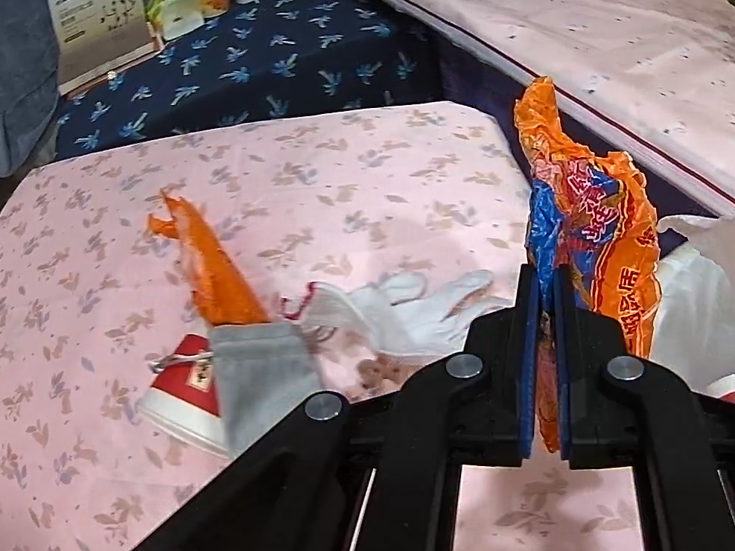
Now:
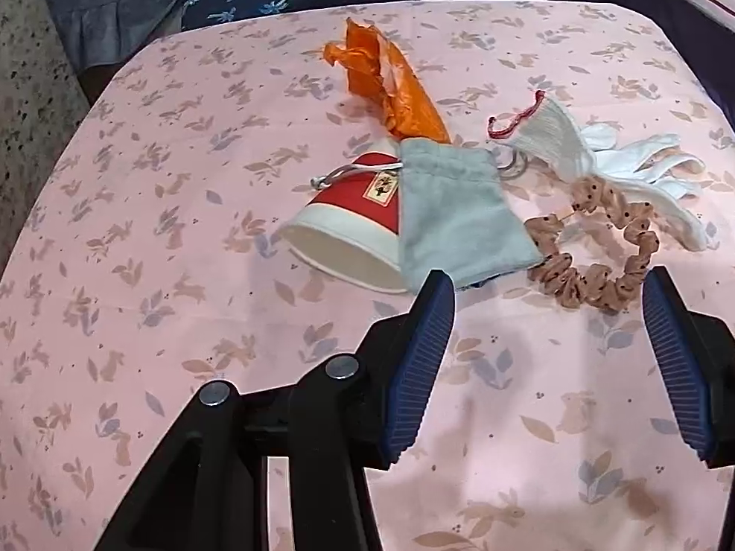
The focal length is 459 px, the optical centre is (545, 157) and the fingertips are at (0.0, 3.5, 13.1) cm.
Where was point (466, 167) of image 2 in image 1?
[272, 344]
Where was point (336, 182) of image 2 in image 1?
[165, 368]
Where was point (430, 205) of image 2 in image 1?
[242, 388]
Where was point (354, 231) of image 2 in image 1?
[185, 416]
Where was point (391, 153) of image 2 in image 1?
[206, 336]
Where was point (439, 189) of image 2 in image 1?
[248, 372]
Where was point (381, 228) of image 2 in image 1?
[205, 412]
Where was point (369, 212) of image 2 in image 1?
[193, 398]
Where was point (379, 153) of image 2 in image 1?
[197, 335]
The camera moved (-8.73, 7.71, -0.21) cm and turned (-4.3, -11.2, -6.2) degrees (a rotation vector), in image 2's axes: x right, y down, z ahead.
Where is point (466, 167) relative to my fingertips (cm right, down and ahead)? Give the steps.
In image 1: (272, 344)
Lens distortion: too large to triangulate
Depth ≈ 27.7 cm
Right of the camera = (x − centre x) × depth / focal length = (466 − 545) × 27.7 / 459 = -4.8 cm
Down from the camera = (y − centre y) × depth / focal length = (167 − 157) × 27.7 / 459 = 0.6 cm
From the fingertips = (right, down, depth) − fingertips = (-4.8, 0.6, 27.7) − (0.0, 3.5, 13.1) = (-4.8, -2.9, 14.6) cm
Between the fingers? no
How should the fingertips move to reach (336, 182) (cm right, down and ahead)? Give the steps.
In image 1: (165, 368)
Lens distortion: too large to triangulate
Depth ≈ 24.8 cm
Right of the camera ≈ -12.2 cm
Down from the camera ≈ 1.4 cm
From the fingertips = (right, down, depth) − fingertips = (-12.2, 1.4, 24.8) − (0.0, 3.5, 13.1) = (-12.2, -2.1, 11.7) cm
Between the fingers? no
